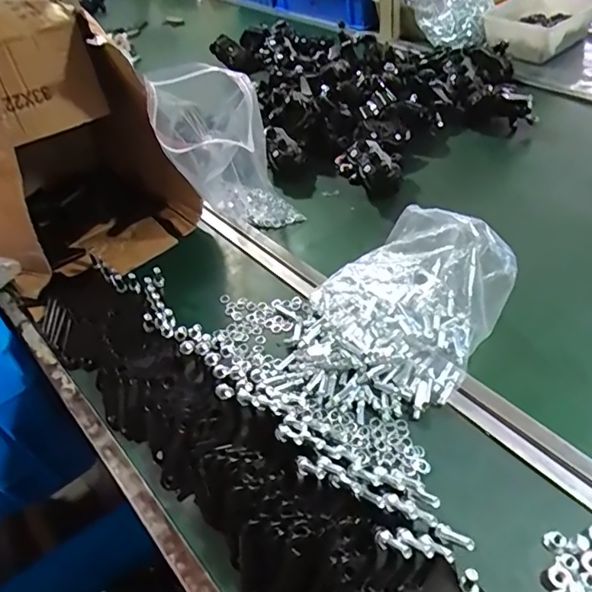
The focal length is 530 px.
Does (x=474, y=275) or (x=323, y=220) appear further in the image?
(x=323, y=220)

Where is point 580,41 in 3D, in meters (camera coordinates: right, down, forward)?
(0.604, -0.541, 1.120)

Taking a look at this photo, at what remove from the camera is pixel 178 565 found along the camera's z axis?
0.454m

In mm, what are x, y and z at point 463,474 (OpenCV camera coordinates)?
(149, 160, 470)

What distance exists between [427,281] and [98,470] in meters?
1.023

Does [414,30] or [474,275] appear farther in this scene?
[414,30]

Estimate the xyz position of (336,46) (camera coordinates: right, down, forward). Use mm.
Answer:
(84, -523, 1106)

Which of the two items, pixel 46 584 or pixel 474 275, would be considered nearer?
pixel 474 275

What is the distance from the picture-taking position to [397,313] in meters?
0.571

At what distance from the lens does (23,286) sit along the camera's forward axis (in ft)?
2.311

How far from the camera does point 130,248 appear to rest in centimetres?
76.8

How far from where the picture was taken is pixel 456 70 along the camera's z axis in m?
0.954

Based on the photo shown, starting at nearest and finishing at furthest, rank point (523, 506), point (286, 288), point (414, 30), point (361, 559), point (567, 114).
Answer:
point (361, 559), point (523, 506), point (286, 288), point (567, 114), point (414, 30)

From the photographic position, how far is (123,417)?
53.6 cm

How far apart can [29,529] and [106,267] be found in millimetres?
878

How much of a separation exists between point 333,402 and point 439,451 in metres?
0.112

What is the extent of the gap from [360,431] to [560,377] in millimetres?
212

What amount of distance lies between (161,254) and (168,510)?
373 millimetres

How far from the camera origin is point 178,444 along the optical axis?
488 millimetres

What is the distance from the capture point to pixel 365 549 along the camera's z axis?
1.304ft

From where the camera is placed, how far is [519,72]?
40.93 inches

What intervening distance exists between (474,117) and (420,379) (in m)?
0.561

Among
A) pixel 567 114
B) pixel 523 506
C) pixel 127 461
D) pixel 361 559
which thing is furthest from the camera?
pixel 567 114
